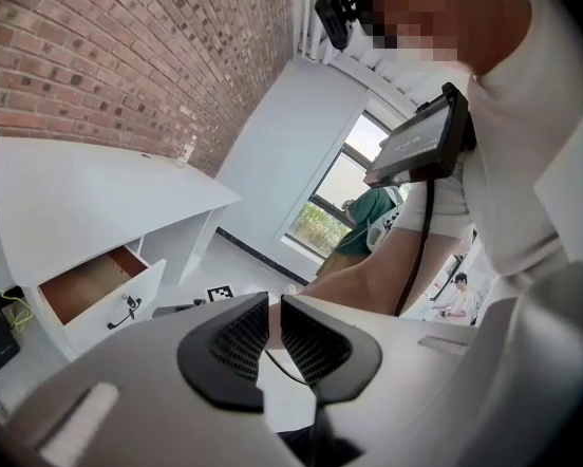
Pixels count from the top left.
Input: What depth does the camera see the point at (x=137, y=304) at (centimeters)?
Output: 31 centimeters.
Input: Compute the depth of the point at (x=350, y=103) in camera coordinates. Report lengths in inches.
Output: 66 inches.
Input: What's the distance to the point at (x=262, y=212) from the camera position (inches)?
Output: 81 inches.
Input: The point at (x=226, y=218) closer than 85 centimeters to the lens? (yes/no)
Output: No.
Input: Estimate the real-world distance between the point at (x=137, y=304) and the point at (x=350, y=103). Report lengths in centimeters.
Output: 265 centimeters.
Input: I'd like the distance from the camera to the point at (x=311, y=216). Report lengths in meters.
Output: 2.40 meters.
